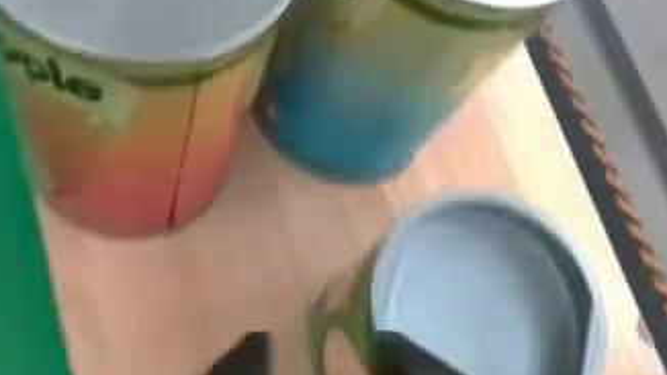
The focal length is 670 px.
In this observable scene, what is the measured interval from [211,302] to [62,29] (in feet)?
0.35

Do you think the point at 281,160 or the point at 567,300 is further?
the point at 281,160

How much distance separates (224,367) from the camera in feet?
0.29

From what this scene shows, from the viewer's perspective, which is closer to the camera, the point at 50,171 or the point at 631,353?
the point at 50,171

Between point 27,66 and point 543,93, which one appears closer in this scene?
point 27,66

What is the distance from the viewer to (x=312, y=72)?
0.643 ft

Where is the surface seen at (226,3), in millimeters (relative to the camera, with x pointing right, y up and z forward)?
(-21, 35, 132)

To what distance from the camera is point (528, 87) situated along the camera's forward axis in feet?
0.93

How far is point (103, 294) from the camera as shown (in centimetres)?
19.5

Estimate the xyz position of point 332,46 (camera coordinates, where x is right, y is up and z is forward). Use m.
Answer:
(-0.001, 0.037, 0.182)

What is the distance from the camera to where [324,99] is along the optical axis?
20.1 cm

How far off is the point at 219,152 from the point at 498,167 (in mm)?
124

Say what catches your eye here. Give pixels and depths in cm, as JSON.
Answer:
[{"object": "shorter can", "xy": [479, 308], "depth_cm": 17.5}]

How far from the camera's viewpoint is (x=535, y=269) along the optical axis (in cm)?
18.7

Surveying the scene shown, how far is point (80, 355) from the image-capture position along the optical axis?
0.19 m

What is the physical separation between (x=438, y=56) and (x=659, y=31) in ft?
5.75

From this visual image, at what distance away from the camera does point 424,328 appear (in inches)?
6.56

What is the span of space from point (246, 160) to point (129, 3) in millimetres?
110
